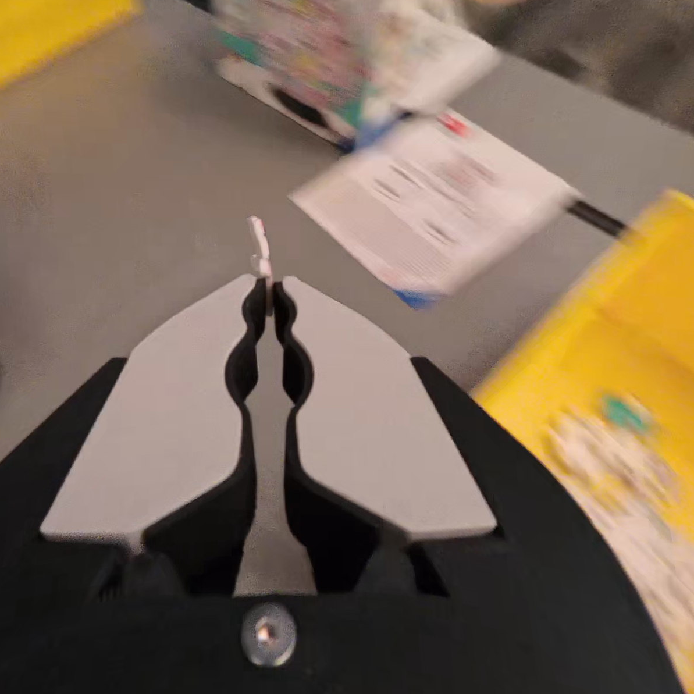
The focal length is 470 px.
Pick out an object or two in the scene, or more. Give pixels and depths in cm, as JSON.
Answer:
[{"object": "grey table", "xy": [92, 209], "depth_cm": 37.3}, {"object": "floor", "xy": [658, 39], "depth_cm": 193.0}]

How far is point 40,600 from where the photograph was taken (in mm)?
54

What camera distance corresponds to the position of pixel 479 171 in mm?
444

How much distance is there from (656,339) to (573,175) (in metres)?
0.17

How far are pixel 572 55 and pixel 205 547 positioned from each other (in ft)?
7.41

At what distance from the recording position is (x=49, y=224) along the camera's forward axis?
14.18 inches

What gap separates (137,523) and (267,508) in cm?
24.3

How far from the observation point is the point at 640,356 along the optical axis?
0.38 meters

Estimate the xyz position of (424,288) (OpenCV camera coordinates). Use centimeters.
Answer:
(5.6, -4.8, 38.0)

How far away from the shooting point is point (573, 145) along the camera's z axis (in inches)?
18.84

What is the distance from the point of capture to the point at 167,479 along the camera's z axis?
70 millimetres

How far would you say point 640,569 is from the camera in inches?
12.09

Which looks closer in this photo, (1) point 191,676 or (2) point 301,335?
(1) point 191,676

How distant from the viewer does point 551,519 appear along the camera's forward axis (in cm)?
7.3

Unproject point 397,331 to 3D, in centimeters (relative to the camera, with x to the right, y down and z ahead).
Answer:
(3.3, -1.3, 36.0)

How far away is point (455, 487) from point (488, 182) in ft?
1.37
